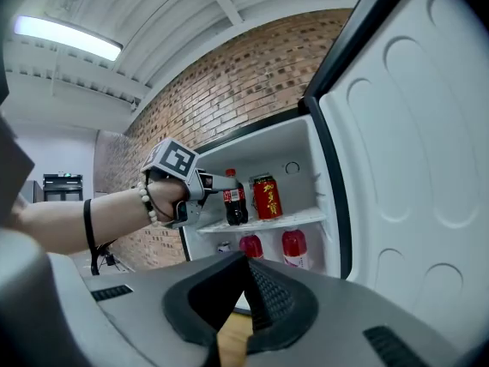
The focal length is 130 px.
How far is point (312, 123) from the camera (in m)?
0.207
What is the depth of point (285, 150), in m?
0.362
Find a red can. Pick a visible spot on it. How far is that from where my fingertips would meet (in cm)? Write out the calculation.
Where the fingertips would meet: at (243, 250), depth ≈ 10.7 cm
Red can: at (264, 186), depth ≈ 32.3 cm
Forward = object depth - fingertip depth = 32.3 - 10.7 = 21.6 cm
Right of the fingertips ≈ 4.1 cm
Down from the fingertips ≈ -6.1 cm
Total distance = √(forward² + right² + down²) = √(21.6² + 4.1² + (-6.1)²) = 22.8 cm
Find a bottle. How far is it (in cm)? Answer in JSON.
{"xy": [295, 249], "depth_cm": 30.3}
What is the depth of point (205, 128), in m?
0.804
